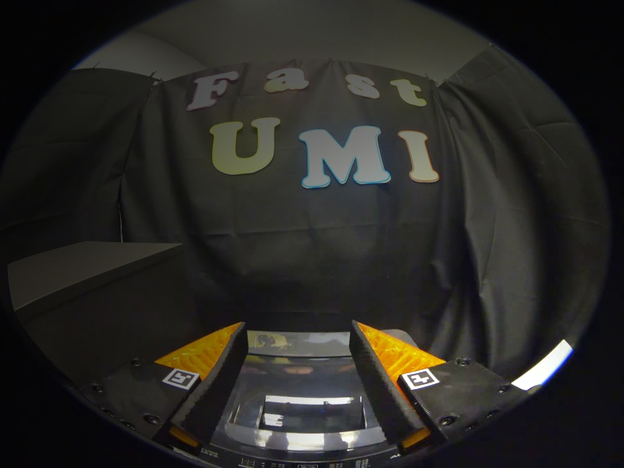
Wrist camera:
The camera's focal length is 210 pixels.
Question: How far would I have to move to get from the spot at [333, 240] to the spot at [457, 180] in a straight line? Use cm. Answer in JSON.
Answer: {"answer_cm": 66.4}

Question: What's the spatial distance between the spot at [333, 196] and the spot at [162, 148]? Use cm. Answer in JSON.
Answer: {"answer_cm": 86.0}

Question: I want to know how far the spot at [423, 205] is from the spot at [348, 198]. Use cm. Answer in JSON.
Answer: {"answer_cm": 33.8}

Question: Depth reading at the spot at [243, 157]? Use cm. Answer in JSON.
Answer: {"answer_cm": 83.9}

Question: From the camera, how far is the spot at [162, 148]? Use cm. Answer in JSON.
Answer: {"answer_cm": 76.2}

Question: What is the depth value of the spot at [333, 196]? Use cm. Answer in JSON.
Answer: {"answer_cm": 81.5}

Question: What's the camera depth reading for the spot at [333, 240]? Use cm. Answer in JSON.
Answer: {"answer_cm": 82.1}

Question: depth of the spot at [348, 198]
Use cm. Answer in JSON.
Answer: {"answer_cm": 80.8}

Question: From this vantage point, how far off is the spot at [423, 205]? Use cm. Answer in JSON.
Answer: {"answer_cm": 81.8}

